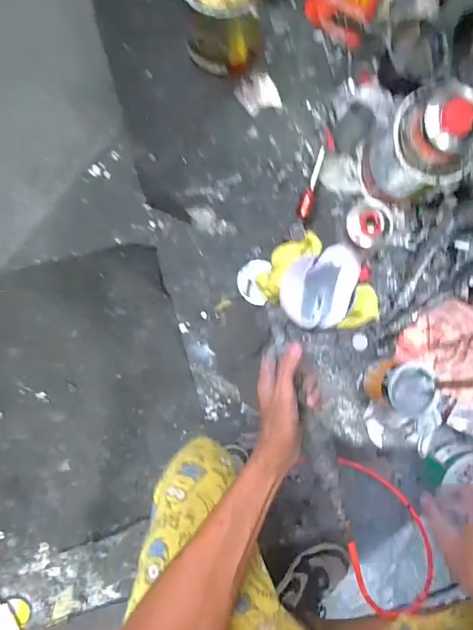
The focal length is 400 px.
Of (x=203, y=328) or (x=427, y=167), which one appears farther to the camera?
(x=203, y=328)

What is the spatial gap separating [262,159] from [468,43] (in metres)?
0.615

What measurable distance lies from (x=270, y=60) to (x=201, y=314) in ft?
1.969

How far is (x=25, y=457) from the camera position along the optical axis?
3.031 feet

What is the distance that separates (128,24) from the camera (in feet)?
3.072

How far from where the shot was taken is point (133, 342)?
35.97 inches

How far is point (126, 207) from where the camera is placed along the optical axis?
925mm

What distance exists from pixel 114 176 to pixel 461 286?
0.787m

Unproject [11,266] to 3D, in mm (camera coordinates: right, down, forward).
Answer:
(-490, -106, 934)

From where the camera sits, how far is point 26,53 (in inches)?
30.83

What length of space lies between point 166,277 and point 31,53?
472 millimetres

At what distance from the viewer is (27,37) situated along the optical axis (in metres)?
0.770

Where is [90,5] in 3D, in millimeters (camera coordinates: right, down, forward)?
(-321, -689, 944)

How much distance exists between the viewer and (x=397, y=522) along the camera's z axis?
859mm

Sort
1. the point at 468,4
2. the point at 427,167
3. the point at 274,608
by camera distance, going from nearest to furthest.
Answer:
the point at 274,608, the point at 427,167, the point at 468,4

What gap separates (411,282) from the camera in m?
0.870

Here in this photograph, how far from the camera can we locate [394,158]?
0.731m

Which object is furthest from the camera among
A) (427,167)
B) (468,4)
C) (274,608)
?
(468,4)

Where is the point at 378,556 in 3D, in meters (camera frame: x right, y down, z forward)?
(0.328, 0.555, 0.895)

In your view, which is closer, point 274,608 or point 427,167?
point 274,608

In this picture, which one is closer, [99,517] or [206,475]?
[206,475]

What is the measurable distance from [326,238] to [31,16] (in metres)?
0.688

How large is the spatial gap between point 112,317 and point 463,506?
741 mm
